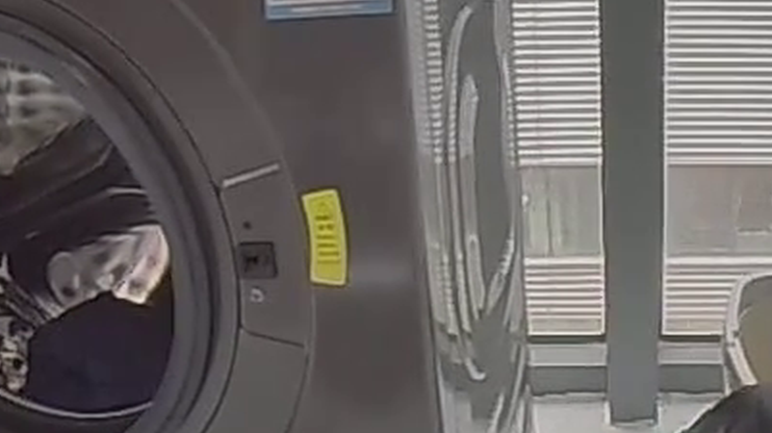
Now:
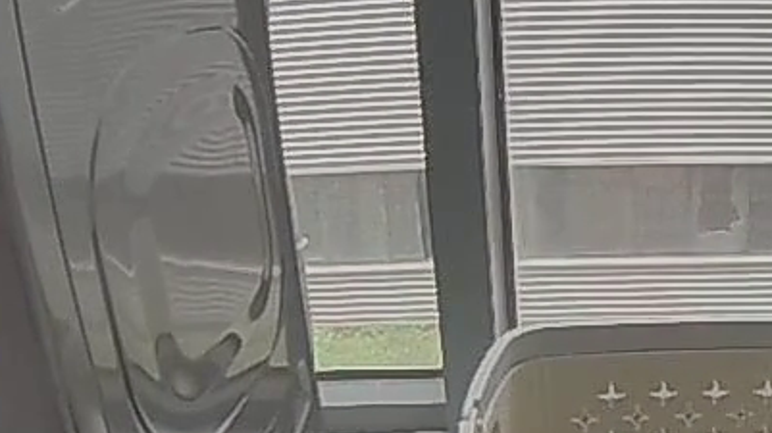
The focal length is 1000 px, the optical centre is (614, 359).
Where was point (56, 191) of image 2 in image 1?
[430, 121]
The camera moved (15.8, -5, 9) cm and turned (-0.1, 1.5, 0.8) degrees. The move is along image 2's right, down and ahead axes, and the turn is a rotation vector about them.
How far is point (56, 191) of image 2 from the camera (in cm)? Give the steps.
Same point in image 1: (430, 121)
Lens distortion: too large to triangulate
Depth by eye ≈ 45.0 cm
